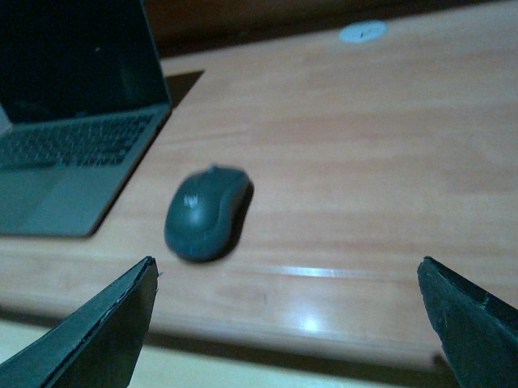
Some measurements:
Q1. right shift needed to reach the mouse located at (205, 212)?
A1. nope

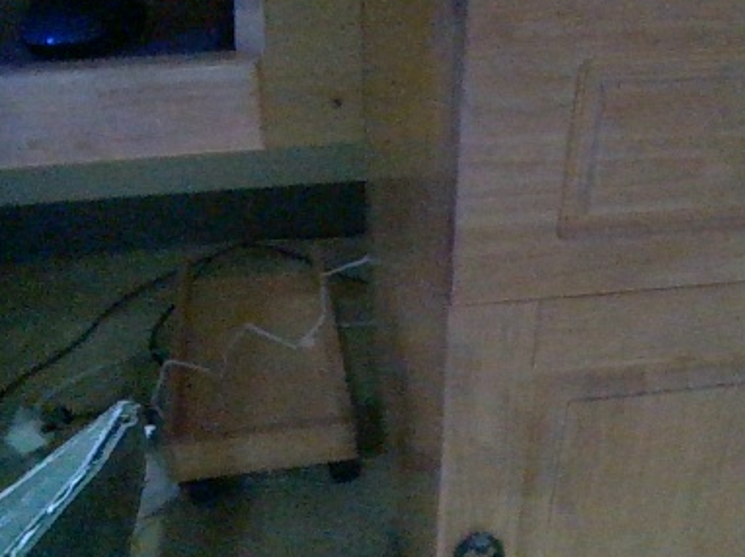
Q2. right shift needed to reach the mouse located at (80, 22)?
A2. nope

